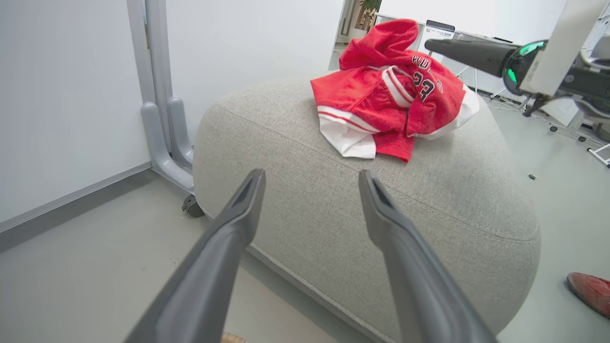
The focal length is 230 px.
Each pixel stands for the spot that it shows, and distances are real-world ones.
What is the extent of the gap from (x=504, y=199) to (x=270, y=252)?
33.4cm

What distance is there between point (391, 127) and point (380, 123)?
1.6cm

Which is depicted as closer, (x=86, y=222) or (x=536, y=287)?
(x=86, y=222)

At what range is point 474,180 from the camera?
0.931ft

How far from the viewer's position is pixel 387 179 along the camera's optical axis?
28.3cm

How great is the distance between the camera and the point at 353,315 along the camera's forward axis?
0.34 m

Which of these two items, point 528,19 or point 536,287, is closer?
point 536,287

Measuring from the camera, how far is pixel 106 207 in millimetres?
549

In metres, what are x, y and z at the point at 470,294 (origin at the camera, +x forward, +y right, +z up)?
(0.247, 0.181, -0.143)

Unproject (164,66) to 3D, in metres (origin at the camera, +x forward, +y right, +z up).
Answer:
(0.540, -0.331, 0.231)

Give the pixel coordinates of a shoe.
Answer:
(590, 290)

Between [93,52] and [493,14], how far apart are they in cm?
344.7

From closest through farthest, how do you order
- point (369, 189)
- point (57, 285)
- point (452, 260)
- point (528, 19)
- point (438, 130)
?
point (369, 189), point (452, 260), point (438, 130), point (57, 285), point (528, 19)

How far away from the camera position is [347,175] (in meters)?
0.29

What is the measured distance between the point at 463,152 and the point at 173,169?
2.061 feet

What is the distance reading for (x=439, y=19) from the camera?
105.12 inches

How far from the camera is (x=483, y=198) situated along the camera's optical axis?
26.6 centimetres

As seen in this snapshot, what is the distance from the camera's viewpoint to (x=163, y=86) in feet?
1.83
